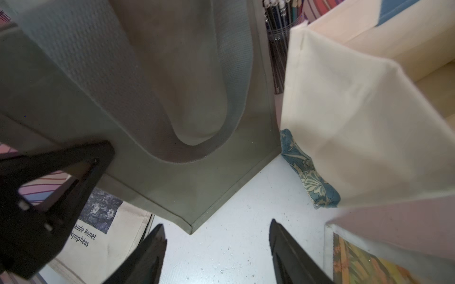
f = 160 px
How far am I from the canvas bag at (368,140), measured at the fingertips?
Answer:
About 0.127 metres
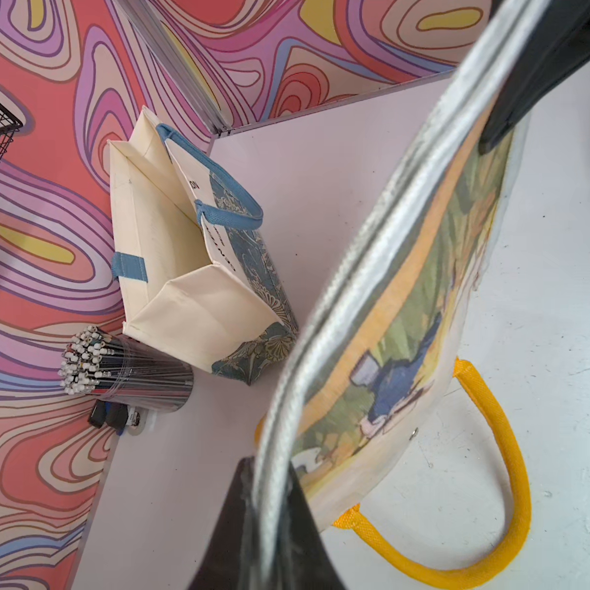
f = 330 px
How far am I from the canvas bag at (206,306), measured at the fingertips?
Answer:
About 0.268 metres
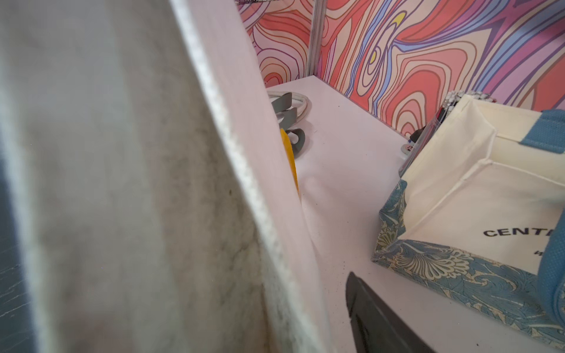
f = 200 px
How far am I from the canvas bag at (471,211), measured at the fingertips?
Answer:
About 0.248 metres
